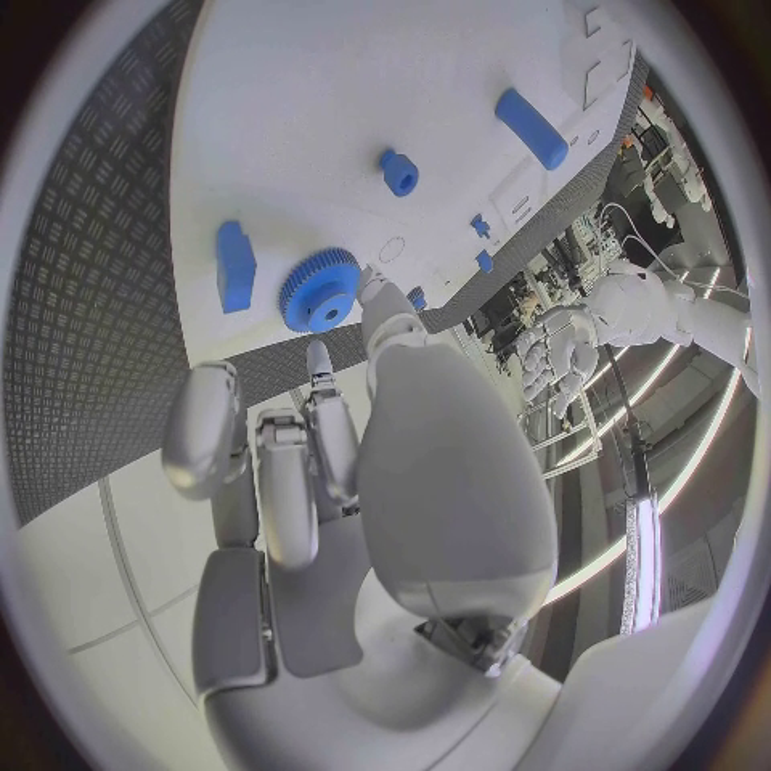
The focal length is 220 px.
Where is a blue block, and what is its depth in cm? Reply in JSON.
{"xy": [235, 265], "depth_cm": 6.5}
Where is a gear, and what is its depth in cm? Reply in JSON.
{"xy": [320, 288], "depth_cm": 13.1}
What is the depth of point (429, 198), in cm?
12.8
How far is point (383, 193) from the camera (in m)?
0.10
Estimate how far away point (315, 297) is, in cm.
13.1
